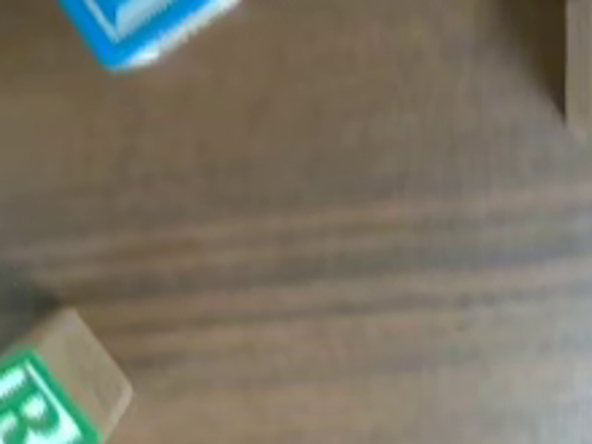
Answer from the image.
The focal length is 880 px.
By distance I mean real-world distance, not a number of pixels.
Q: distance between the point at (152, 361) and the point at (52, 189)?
0.053 m

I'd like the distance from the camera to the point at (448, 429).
0.229 m

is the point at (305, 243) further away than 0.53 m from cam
nope

